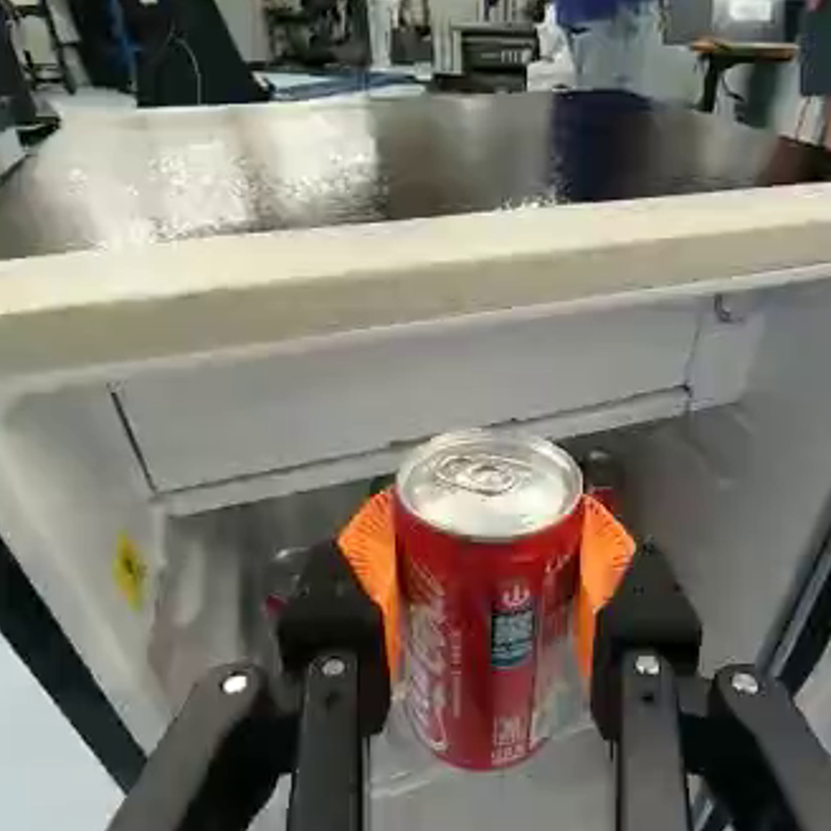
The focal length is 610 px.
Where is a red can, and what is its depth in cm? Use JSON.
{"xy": [497, 665], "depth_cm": 16.8}
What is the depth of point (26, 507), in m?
0.225
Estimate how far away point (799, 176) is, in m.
0.319
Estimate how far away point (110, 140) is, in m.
0.385
